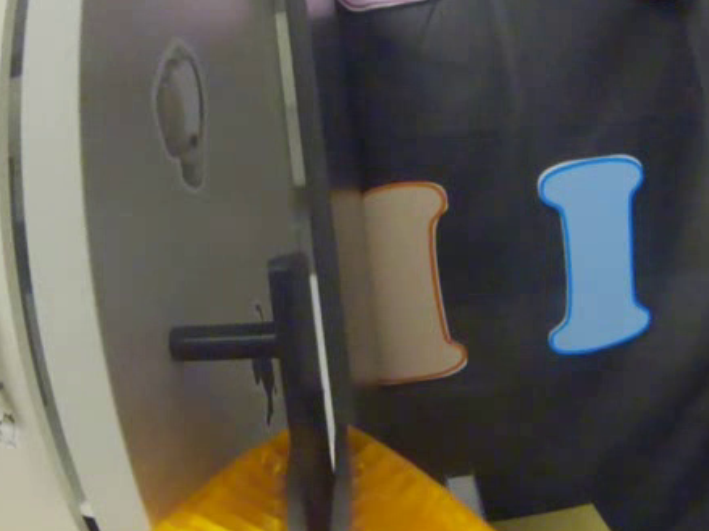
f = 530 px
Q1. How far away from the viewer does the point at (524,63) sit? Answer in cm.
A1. 62.6 centimetres

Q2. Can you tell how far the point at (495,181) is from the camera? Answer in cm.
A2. 65.6 centimetres

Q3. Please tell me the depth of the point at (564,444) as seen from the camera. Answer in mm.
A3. 720 millimetres

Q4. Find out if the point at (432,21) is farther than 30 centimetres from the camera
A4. yes

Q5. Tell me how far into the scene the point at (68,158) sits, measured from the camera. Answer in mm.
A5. 86 millimetres

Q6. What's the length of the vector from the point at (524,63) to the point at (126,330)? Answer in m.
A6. 0.677 metres

